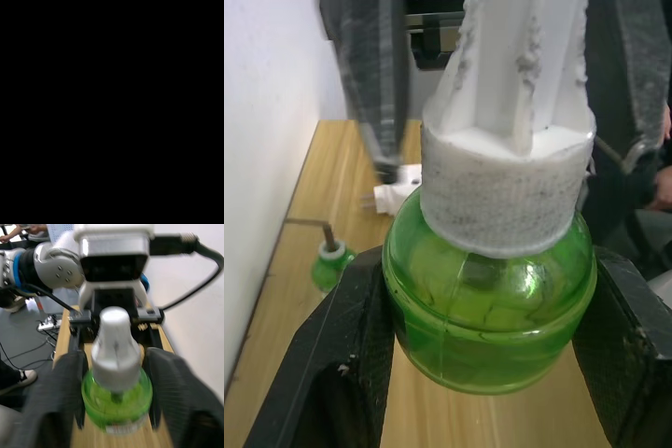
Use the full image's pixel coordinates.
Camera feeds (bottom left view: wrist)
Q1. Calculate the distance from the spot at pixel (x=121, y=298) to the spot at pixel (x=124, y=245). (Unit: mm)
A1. 47 mm

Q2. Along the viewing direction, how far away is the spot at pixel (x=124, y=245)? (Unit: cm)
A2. 10.7 cm

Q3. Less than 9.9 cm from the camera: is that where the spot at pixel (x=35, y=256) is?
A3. no

